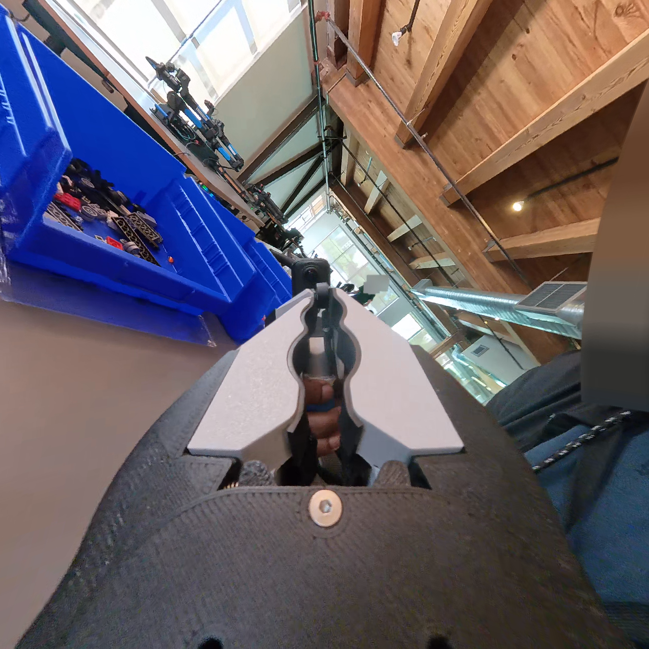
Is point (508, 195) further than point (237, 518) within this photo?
Yes

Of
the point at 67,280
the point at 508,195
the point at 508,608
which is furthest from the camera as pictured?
the point at 508,195

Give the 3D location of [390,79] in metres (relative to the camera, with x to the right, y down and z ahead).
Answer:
(0.970, -3.578, 3.978)

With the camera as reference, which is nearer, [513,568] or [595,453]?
[513,568]

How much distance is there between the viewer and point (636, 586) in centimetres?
15.2

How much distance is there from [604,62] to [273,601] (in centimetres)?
343.1

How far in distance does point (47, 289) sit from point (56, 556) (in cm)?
18.9

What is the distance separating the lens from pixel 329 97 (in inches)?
174.83

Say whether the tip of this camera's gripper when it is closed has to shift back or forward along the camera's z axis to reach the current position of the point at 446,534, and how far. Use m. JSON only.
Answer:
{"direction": "back", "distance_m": 0.105}

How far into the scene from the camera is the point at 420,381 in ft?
0.27

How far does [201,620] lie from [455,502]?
0.05 meters

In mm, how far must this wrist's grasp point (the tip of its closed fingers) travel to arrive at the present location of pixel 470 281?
5427

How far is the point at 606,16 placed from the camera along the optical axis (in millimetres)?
1822

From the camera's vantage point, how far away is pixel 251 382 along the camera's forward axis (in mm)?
82

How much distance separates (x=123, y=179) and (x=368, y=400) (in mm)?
546

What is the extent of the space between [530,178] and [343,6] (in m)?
3.18

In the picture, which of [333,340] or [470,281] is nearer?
[333,340]

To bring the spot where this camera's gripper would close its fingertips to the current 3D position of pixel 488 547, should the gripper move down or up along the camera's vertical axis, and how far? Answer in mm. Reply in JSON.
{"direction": "down", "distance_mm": 53}

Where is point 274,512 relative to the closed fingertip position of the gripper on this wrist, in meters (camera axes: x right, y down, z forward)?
(-0.009, 0.050, -0.103)

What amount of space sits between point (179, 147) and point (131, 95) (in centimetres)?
31.5

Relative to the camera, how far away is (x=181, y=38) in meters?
2.67

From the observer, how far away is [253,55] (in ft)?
11.07

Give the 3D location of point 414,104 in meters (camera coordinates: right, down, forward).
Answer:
(1.150, -2.797, 3.463)

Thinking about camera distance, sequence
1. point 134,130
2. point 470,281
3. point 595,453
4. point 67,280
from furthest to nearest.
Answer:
point 470,281 > point 134,130 > point 67,280 > point 595,453

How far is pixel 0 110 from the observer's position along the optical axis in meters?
0.21

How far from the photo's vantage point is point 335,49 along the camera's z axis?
3974 millimetres

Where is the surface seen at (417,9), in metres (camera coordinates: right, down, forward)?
(0.996, -3.353, 2.902)
